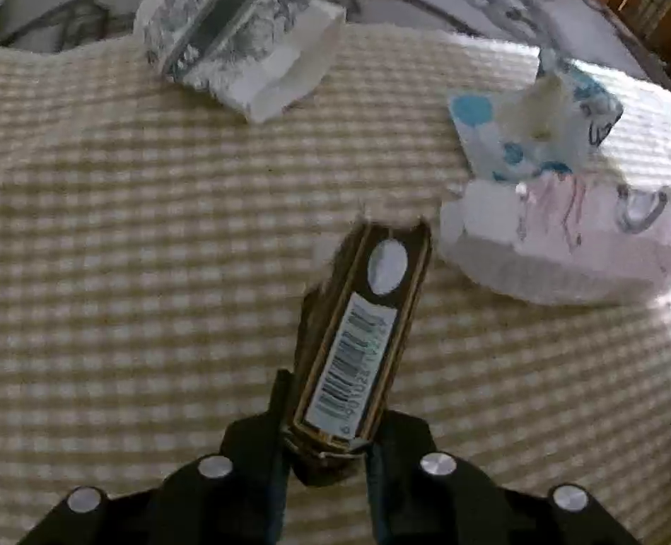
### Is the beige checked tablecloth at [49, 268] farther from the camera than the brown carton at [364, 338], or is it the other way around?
beige checked tablecloth

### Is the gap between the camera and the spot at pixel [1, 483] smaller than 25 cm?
Yes.

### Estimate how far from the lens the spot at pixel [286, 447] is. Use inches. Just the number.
3.4

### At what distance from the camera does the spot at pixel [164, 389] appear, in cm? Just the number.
13.9

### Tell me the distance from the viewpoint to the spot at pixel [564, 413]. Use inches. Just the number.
6.3

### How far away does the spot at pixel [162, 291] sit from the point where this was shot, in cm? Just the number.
15.3

